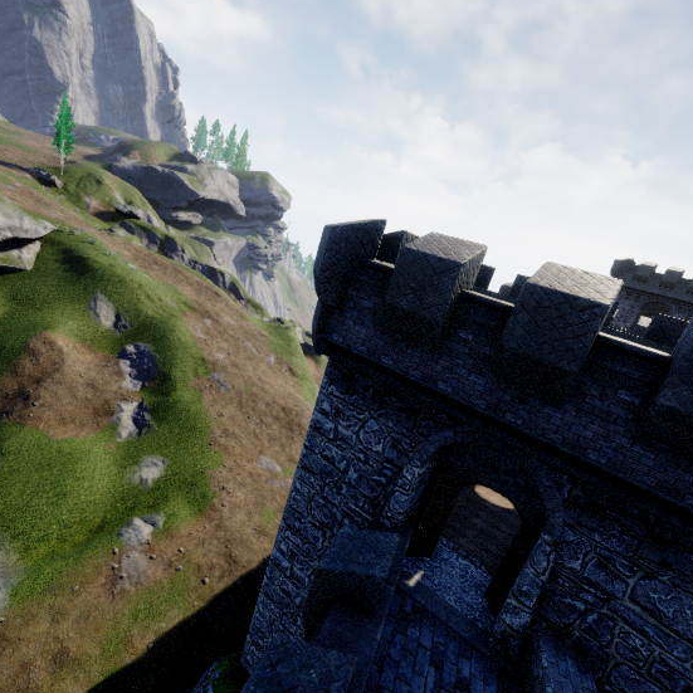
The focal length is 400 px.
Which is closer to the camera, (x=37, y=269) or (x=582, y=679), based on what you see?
(x=582, y=679)

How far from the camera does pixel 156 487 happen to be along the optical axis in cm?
2481

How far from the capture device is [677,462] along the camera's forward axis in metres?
6.60

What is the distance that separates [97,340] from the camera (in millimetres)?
35082

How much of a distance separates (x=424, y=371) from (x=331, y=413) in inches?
127

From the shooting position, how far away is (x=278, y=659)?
5461mm

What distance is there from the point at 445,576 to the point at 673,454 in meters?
6.21

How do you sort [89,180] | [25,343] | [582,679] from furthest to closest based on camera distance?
[89,180], [25,343], [582,679]

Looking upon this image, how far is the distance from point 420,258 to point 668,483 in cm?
580

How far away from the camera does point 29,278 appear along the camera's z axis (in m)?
35.9

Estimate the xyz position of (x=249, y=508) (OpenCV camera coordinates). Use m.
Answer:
(-6.00, 10.08, 24.31)

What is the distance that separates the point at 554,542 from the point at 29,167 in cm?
7508

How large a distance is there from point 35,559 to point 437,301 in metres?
23.3

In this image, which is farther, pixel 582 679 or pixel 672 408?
pixel 582 679

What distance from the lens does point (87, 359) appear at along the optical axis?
32762 millimetres

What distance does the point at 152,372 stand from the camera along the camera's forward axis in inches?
1329

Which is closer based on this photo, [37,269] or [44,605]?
[44,605]

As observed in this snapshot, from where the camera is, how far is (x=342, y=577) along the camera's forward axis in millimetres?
7280

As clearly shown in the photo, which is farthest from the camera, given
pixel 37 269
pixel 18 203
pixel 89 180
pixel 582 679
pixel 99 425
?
pixel 89 180

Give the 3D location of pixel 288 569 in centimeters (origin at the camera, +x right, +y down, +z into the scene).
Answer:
(-180, 694, 1215)

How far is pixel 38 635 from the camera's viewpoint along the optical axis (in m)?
15.4

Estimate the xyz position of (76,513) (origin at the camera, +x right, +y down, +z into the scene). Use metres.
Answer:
(-15.18, 9.42, 21.79)

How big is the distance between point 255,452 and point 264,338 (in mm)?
17821
